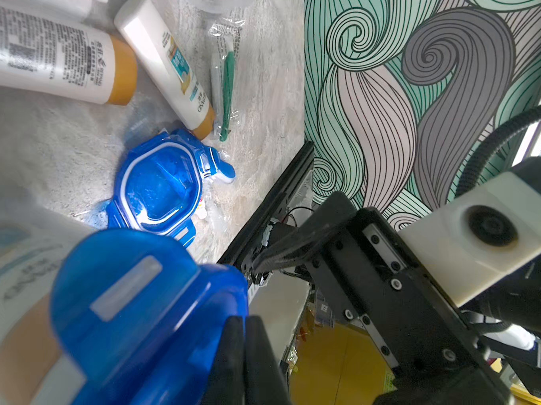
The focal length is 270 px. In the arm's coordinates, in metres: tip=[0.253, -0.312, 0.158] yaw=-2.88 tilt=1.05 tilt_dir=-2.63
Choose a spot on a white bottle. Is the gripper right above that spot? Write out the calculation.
White bottle: pixel (141, 25)
Where the gripper would land: (38, 228)
Gap right in the image ~ 0.072 m
Gap up in the image ~ 0.119 m
Image right, in the arm's axes = (cos(yaw), sin(yaw)) = (cos(-2.88), sin(-2.88)) = (-0.966, -0.259)
Image up, in the arm's axes = (-sin(yaw), cos(yaw)) = (0.259, -0.966)
Move = gap right * image right + gap up * image up = 0.072 * (-0.966, -0.259) + 0.119 * (0.259, -0.966) = (-0.039, -0.134) m
New position = tip + move = (0.253, -0.312) + (-0.039, -0.134) = (0.214, -0.446) m
Length of the move = sqrt((-0.039)**2 + (-0.134)**2) = 0.140 m
Lined up (within 0.02 m)? 0.140 >= 0.02, so no
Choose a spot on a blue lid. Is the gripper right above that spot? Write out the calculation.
Blue lid: pixel (165, 167)
Where the gripper would land: (38, 228)
Gap right in the image ~ 0.098 m
Gap up in the image ~ 0.017 m
Image right, in the arm's axes = (cos(yaw), sin(yaw)) = (cos(-2.88), sin(-2.88)) = (-0.966, -0.259)
Image up, in the arm's axes = (-sin(yaw), cos(yaw)) = (0.259, -0.966)
Move = gap right * image right + gap up * image up = 0.098 * (-0.966, -0.259) + 0.017 * (0.259, -0.966) = (-0.090, -0.042) m
New position = tip + move = (0.253, -0.312) + (-0.090, -0.042) = (0.163, -0.354) m
Length of the move = sqrt((-0.090)**2 + (-0.042)**2) = 0.099 m
Lined up (within 0.02 m)? 0.099 >= 0.02, so no
